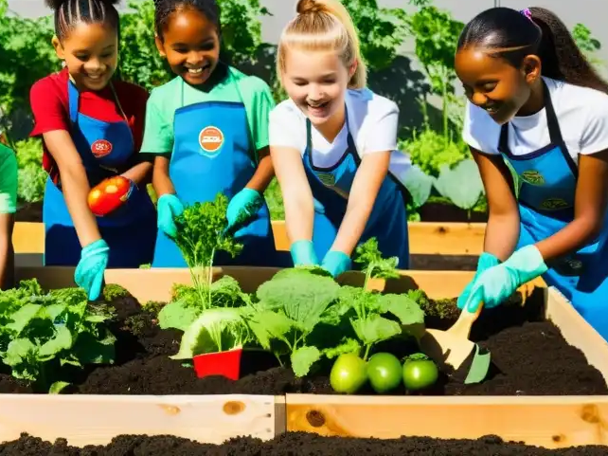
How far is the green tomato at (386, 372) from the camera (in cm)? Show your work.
Edge pixels: (384, 352), (384, 393)
True span ≈ 10.0 cm
Span in pixels = 393 - 352 = 41 px
Focal length ≈ 990 px
Distance = focal length · true span / span in pixels = 990 · 10.0 / 41 = 241.5 cm
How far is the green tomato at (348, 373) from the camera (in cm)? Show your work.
Edge pixels: (348, 352), (348, 394)
True span ≈ 10.1 cm
Span in pixels = 394 - 352 = 42 px
Distance = focal length · true span / span in pixels = 990 · 10.1 / 42 = 238.1 cm
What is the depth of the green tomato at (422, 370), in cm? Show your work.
Edge pixels: (419, 354), (419, 391)
True span ≈ 9.1 cm
Span in pixels = 391 - 354 = 37 px
Distance = focal length · true span / span in pixels = 990 · 9.1 / 37 = 243.5 cm
